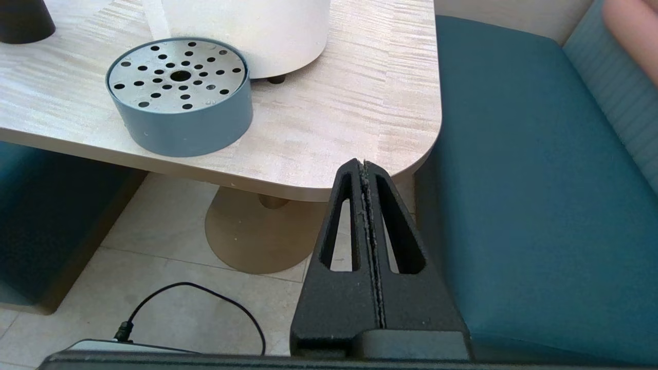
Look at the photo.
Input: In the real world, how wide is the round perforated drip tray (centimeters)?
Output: I'd estimate 11.3 cm.
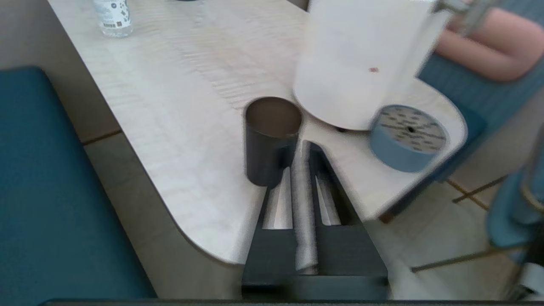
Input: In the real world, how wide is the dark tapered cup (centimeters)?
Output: I'd estimate 6.8 cm.
